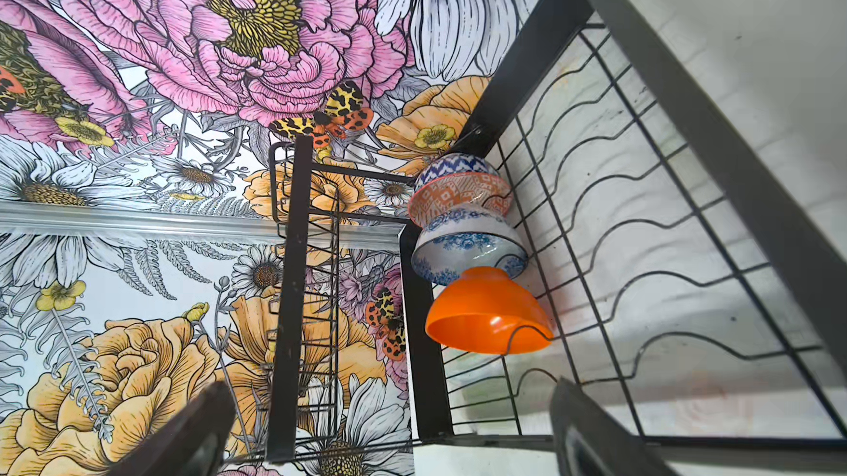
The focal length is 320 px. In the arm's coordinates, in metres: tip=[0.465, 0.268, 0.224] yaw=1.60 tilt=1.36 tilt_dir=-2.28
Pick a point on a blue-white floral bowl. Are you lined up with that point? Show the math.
Blue-white floral bowl: at (467, 239)
Spot straight below the gripper: (808, 365)
Gap right in the image ≈ -0.171 m
Gap up in the image ≈ 0.077 m
Image right, in the arm's axes = (cos(yaw), sin(yaw)) = (cos(1.60), sin(1.60)) = (-0.029, 1.000)
Image up, in the arm's axes = (-sin(yaw), cos(yaw)) = (-1.000, -0.029)
Move = gap right × image right + gap up × image up = -0.171 × (-0.029, 1.000) + 0.077 × (-1.000, -0.029) = (-0.072, -0.173) m
Goal = tip + move = (0.465, 0.268) + (-0.072, -0.173) = (0.393, 0.095) m
Length of the move = √((-0.072)² + (-0.173)²) = 0.187 m
Lined up (within 0.02 m)? 0.187 ≥ 0.02, so no
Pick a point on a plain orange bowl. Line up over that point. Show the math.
Plain orange bowl: at (483, 310)
Spot straight below the gripper: (808, 365)
Gap right in the image ≈ -0.149 m
Gap up in the image ≈ 0.018 m
Image right, in the arm's axes = (cos(yaw), sin(yaw)) = (cos(1.60), sin(1.60)) = (-0.029, 1.000)
Image up, in the arm's axes = (-sin(yaw), cos(yaw)) = (-1.000, -0.029)
Move = gap right × image right + gap up × image up = -0.149 × (-0.029, 1.000) + 0.018 × (-1.000, -0.029) = (-0.014, -0.150) m
Goal = tip + move = (0.465, 0.268) + (-0.014, -0.150) = (0.451, 0.118) m
Length of the move = √((-0.014)² + (-0.150)²) = 0.151 m
Already lined up (within 0.02 m)? 0.151 ≥ 0.02, so no
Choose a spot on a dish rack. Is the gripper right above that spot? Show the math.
Dish rack: at (683, 267)
Spot straight below the gripper: (808, 365)
Gap right in the image ≈ -0.041 m
Gap up in the image ≈ 0.044 m
Image right, in the arm's axes = (cos(yaw), sin(yaw)) = (cos(1.60), sin(1.60)) = (-0.029, 1.000)
Image up, in the arm's axes = (-sin(yaw), cos(yaw)) = (-1.000, -0.029)
Move = gap right × image right + gap up × image up = -0.041 × (-0.029, 1.000) + 0.044 × (-1.000, -0.029) = (-0.043, -0.042) m
Goal = tip + move = (0.465, 0.268) + (-0.043, -0.042) = (0.422, 0.226) m
Length of the move = √((-0.043)² + (-0.042)²) = 0.060 m
Lined up (within 0.02 m)? 0.060 ≥ 0.02, so no
